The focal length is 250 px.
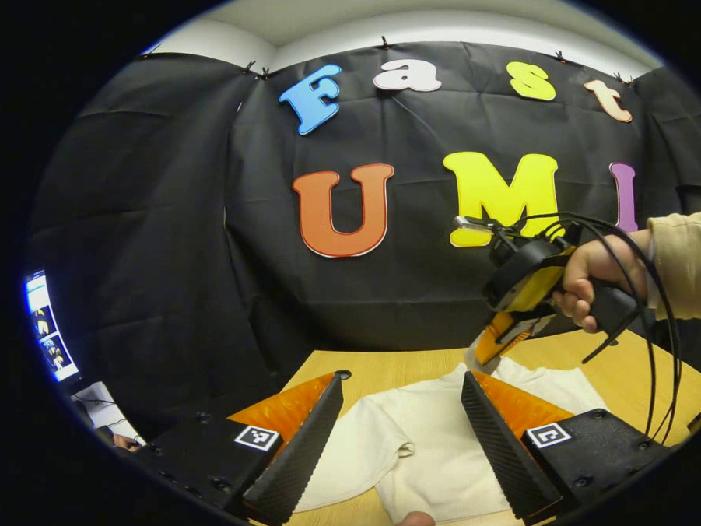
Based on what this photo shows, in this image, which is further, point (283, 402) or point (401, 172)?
point (401, 172)

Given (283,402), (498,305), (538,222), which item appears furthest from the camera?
(538,222)

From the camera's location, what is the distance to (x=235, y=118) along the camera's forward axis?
2.429 ft

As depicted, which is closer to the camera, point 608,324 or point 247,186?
point 608,324

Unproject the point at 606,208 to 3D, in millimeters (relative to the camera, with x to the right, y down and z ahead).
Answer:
(742, -207, 427)

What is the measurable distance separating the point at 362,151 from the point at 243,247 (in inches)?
20.35

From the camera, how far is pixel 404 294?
682 mm

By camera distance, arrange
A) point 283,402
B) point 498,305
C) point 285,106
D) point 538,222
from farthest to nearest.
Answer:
point 285,106
point 538,222
point 498,305
point 283,402

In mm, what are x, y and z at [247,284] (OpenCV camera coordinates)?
(-369, 79, 824)

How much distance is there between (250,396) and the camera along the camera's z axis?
2.593ft

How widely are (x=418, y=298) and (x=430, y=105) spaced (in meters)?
0.67

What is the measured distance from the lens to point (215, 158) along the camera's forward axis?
71.6cm

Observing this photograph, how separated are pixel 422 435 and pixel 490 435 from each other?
377mm

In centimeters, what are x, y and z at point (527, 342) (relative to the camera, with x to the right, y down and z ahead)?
(51.7, 27.5, 57.0)

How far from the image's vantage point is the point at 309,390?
0.12 m

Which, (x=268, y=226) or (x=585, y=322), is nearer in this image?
(x=585, y=322)

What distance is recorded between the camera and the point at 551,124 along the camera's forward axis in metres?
0.47

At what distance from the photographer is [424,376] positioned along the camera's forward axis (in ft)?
1.82

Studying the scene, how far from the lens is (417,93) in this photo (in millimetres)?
599

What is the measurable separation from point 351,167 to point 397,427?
75.6 centimetres

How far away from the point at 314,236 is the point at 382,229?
210mm

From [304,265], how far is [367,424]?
0.54 metres

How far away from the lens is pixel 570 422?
4.6cm
